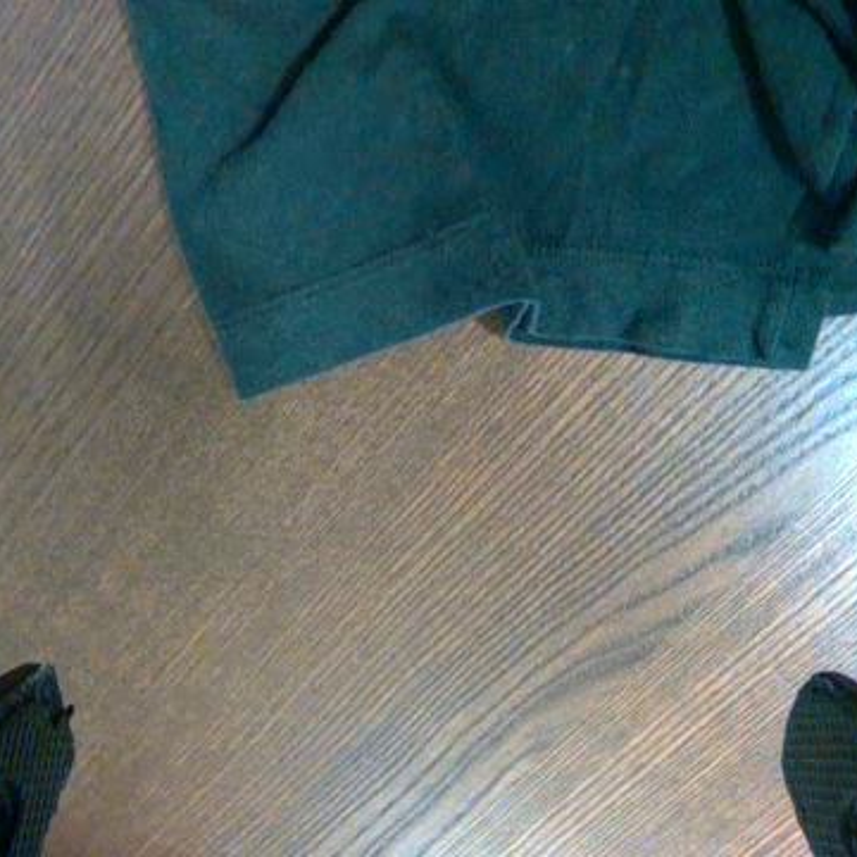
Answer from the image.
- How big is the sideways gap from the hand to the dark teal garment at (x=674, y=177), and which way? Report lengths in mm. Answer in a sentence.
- The lateral offset of the dark teal garment at (x=674, y=177) from the gripper fingertips is 62 millimeters right.
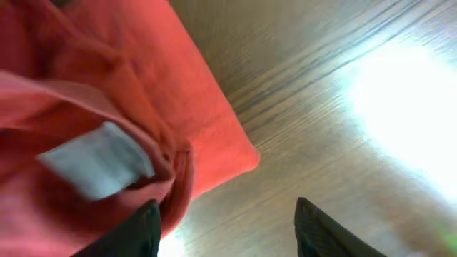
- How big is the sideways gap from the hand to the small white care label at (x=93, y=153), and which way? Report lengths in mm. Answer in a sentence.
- The lateral offset of the small white care label at (x=93, y=153) from the gripper fingertips is 65 millimeters left.
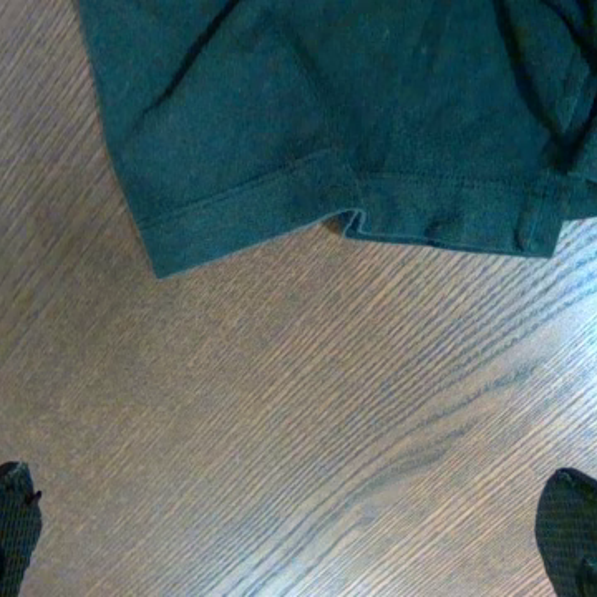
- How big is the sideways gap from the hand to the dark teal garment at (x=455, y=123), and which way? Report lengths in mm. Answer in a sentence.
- The lateral offset of the dark teal garment at (x=455, y=123) from the gripper fingertips is 61 millimeters right.
